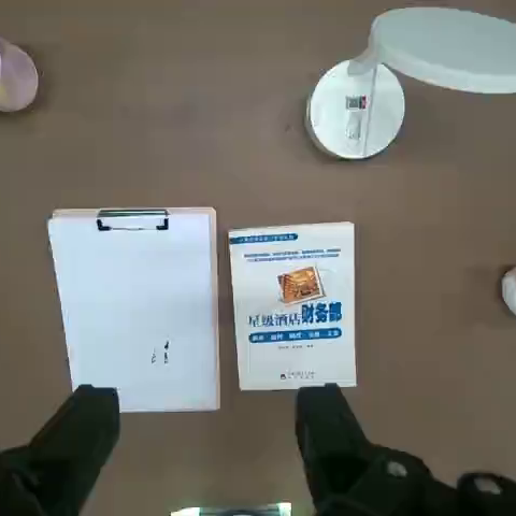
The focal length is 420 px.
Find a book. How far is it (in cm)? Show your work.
Pixel: (292, 305)
Edges: (234, 308), (355, 304)
Span in pixels = √((355 - 234)² + (308 - 304)²) = 121 px
Real span ≈ 17.1 cm
Distance from the camera = focal length · real span / span in pixels = 420 · 17.1 / 121 = 59.4 cm
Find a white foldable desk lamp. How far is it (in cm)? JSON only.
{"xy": [356, 109], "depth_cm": 51.2}
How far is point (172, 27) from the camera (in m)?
0.512
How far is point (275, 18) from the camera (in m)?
0.510
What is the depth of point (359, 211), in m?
0.569
